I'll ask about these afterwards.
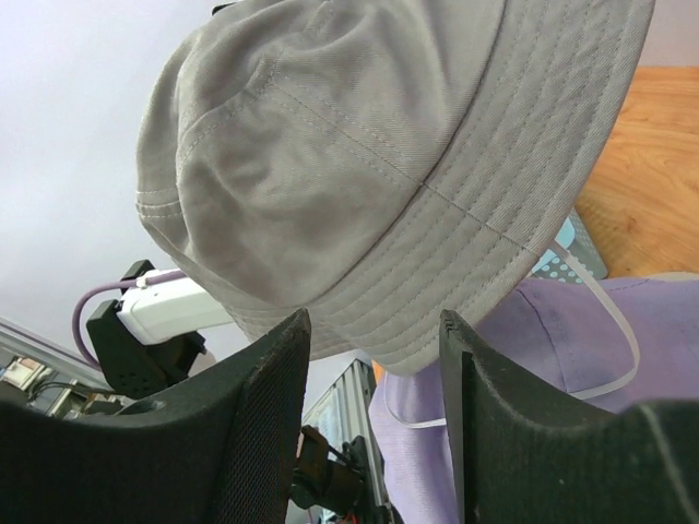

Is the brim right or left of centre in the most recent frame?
Right
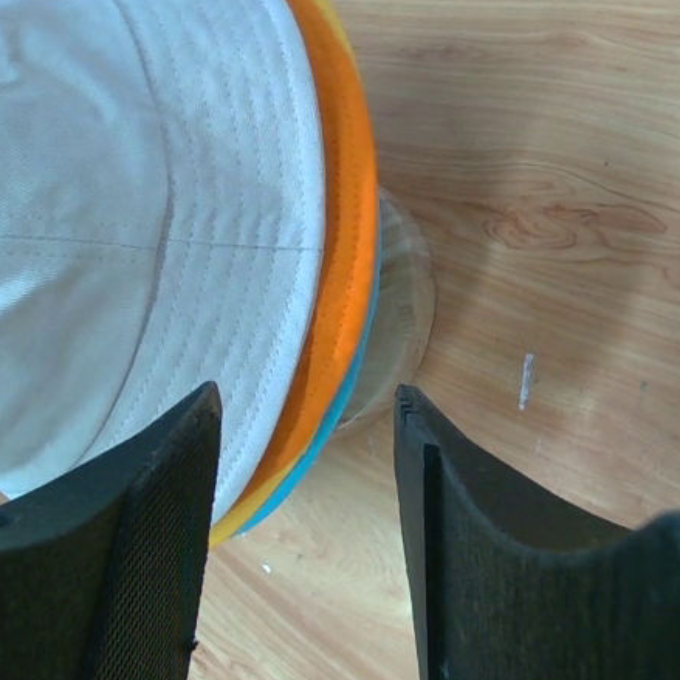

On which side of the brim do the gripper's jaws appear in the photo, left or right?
Right
